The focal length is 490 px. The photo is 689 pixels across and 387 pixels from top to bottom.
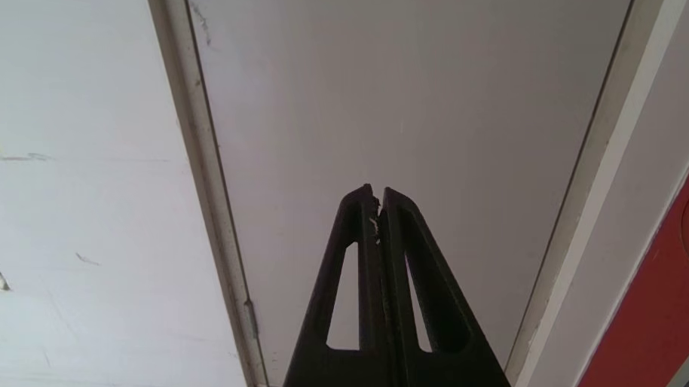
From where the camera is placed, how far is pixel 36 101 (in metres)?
0.640

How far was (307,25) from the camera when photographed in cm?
58.9

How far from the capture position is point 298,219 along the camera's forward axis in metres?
0.767

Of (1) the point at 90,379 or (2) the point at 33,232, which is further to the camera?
(1) the point at 90,379

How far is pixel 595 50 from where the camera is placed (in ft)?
1.926

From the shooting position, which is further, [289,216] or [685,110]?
[289,216]

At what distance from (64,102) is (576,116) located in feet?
2.173

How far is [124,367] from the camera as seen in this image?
3.311 feet

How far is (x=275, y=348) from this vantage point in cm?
98.4

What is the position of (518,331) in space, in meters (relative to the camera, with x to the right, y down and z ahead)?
(0.324, 0.258, 0.903)

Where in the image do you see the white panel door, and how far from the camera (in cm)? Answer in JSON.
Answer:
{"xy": [408, 98], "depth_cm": 63.6}

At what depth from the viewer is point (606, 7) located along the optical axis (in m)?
0.558

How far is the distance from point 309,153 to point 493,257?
0.344m

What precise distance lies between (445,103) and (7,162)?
627 millimetres

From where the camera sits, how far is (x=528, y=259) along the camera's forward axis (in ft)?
2.591

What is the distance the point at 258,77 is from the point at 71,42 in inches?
8.82

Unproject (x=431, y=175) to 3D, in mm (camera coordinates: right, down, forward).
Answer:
(124, -25, 703)
